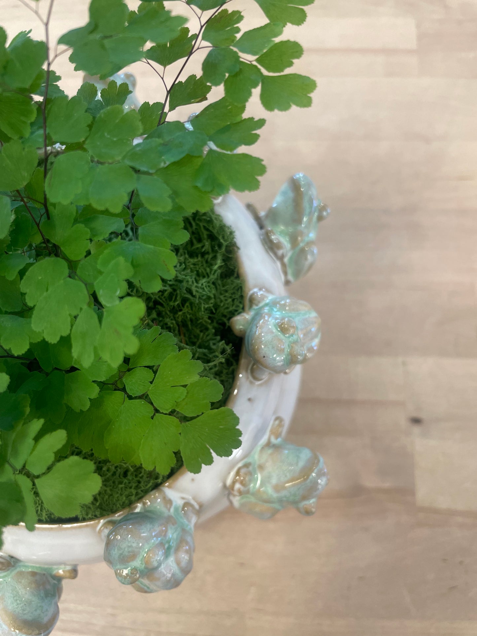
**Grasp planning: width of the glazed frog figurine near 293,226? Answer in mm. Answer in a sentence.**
The breadth of the glazed frog figurine near 293,226 is about 24 mm.

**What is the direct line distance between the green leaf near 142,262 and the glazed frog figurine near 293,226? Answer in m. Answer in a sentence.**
Going straight from the green leaf near 142,262 to the glazed frog figurine near 293,226 covers 0.097 m.

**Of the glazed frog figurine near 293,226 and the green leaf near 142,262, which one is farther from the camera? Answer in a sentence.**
Depth comparison of the green leaf near 142,262 and the glazed frog figurine near 293,226: the farther is the glazed frog figurine.

